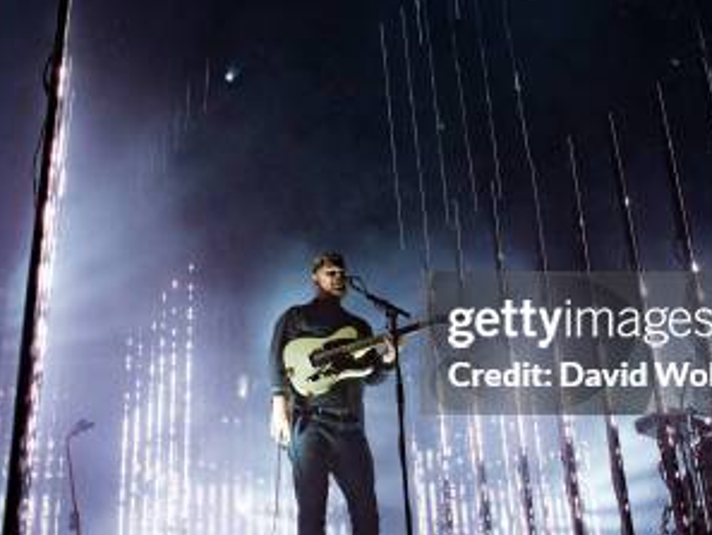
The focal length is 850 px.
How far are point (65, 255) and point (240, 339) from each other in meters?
3.52

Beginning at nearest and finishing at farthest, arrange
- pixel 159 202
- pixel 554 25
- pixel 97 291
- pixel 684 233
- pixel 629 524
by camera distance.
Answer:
pixel 629 524 → pixel 684 233 → pixel 554 25 → pixel 159 202 → pixel 97 291

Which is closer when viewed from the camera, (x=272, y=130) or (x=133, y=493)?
(x=272, y=130)

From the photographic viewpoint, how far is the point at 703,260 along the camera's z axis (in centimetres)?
1125

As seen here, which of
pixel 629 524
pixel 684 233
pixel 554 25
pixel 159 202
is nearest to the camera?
pixel 629 524

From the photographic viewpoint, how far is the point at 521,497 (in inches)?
367

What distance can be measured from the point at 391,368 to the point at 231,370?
38.9 feet

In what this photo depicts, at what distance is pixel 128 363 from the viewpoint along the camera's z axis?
104 ft

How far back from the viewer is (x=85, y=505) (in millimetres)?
23300

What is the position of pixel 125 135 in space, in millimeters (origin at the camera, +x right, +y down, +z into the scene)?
(-3326, -1899, 11927)

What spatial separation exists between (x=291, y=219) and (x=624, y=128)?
4728 millimetres

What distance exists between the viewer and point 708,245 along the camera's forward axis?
11198 mm

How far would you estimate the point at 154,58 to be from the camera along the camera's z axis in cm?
1099

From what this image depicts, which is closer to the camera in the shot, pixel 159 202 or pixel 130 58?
pixel 130 58

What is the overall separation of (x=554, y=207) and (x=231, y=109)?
181 inches

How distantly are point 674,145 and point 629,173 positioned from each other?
26.0 inches

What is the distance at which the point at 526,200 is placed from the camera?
1151 centimetres

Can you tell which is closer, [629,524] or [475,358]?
[629,524]

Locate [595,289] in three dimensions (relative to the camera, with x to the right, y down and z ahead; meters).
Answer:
(2.78, 0.23, 10.29)

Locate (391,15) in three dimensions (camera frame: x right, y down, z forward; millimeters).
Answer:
(459, -3230, 10705)

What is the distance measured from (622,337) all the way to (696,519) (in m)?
2.15

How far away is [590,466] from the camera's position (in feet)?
35.0

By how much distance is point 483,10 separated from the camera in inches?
415
